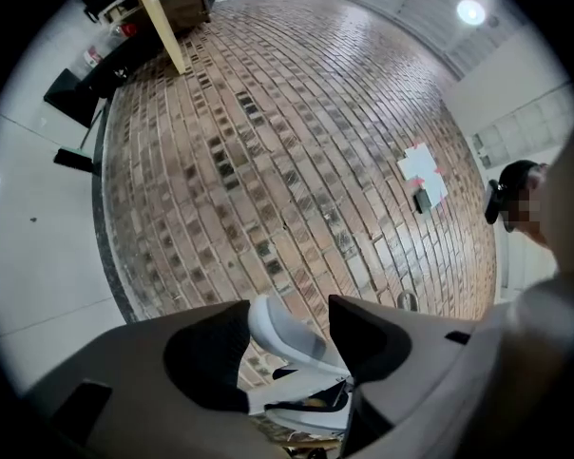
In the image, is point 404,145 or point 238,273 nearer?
point 238,273

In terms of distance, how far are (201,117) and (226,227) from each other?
0.477 m

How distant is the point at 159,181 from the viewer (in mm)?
424

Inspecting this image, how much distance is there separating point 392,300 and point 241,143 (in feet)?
2.710

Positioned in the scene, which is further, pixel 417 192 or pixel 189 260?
pixel 417 192

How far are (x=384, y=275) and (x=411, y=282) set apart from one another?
0.532ft

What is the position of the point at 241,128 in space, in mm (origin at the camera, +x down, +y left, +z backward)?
(-371, 167, -452)

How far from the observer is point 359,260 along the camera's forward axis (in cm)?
45.5

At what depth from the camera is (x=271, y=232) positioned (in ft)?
1.452

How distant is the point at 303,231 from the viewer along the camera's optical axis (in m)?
0.448

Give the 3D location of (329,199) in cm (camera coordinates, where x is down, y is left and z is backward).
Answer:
(-10.1, -14.0, -45.8)

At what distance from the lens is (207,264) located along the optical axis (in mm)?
425

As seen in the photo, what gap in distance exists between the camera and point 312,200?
17.90 inches

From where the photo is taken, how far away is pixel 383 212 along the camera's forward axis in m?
0.468

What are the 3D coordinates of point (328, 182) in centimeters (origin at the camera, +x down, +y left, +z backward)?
(-15.8, -13.9, -46.0)

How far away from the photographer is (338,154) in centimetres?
46.8

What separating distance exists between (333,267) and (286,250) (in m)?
0.164

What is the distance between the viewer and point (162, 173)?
42.6 cm

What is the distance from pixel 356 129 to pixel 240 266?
2.224ft

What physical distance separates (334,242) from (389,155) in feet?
1.458
